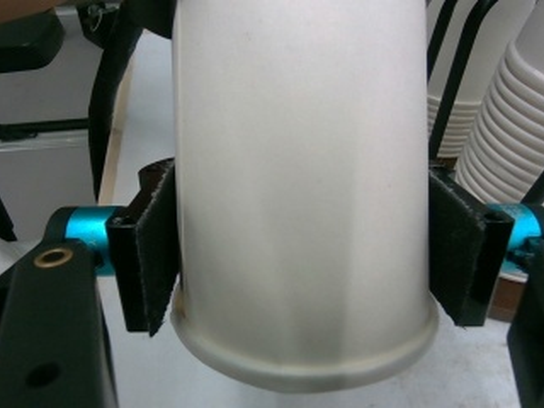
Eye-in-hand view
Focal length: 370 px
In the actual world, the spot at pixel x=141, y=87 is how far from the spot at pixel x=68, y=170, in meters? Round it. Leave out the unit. 0.99
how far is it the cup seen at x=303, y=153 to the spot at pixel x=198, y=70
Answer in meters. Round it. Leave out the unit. 0.03
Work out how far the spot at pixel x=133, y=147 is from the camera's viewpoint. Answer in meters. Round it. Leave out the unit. 0.29
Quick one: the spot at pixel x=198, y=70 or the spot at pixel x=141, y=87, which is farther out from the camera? spot at pixel x=141, y=87
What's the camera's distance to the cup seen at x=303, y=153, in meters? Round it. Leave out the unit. 0.07
